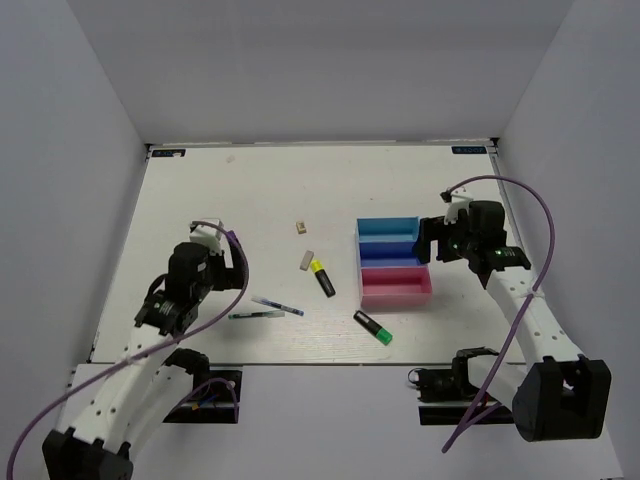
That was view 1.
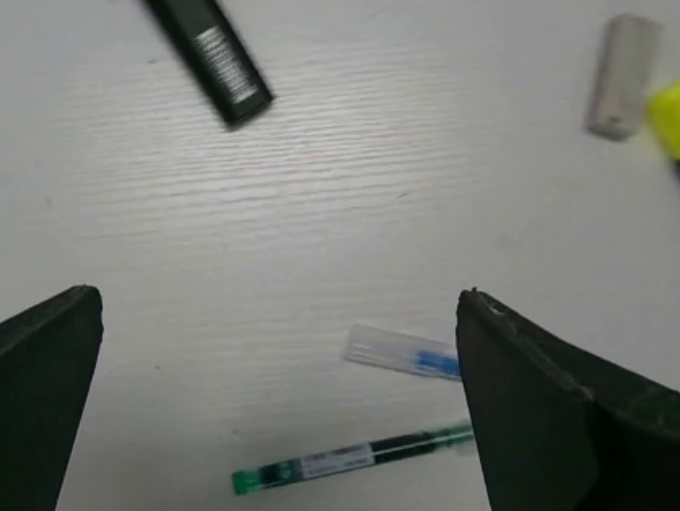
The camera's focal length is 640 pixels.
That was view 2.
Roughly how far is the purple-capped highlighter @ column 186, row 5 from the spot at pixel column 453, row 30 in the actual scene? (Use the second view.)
approx. 12.1 cm
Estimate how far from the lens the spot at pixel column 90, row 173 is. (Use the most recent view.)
approx. 26.3 cm
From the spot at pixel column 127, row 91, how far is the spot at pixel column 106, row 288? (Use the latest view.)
approx. 8.5 cm
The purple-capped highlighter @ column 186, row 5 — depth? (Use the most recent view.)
approx. 25.5 cm
